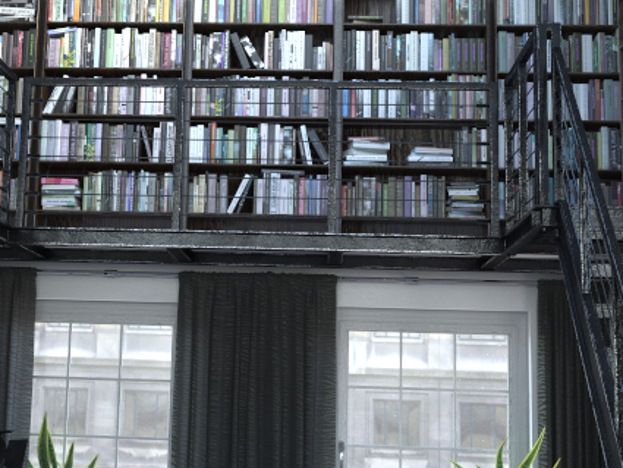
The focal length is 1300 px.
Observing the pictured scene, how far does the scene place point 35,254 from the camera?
7.54 meters

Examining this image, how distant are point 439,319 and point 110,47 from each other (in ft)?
8.40

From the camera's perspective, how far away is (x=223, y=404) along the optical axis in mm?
7646

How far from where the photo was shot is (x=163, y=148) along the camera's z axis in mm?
7652

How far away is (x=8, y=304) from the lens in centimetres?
769

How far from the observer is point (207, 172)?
7.63 metres

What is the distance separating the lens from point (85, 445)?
7.84m

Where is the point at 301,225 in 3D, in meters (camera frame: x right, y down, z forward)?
(-0.06, -0.05, 7.85)

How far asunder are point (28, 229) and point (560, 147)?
9.43ft

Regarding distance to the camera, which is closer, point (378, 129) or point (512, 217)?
point (512, 217)

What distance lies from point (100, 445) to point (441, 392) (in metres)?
2.07

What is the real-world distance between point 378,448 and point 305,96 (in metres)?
2.13

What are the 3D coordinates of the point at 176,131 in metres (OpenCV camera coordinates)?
(-0.73, -0.55, 6.98)

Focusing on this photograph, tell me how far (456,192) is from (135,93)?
1.99 metres

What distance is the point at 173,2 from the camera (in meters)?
7.76

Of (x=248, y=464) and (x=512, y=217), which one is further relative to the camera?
(x=248, y=464)

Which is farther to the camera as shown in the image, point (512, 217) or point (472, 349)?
point (472, 349)

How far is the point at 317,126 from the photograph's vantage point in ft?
25.9

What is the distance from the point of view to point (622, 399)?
181 inches

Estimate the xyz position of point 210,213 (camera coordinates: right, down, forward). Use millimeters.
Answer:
(-592, -120, 7574)

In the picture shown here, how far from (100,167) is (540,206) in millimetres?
3074
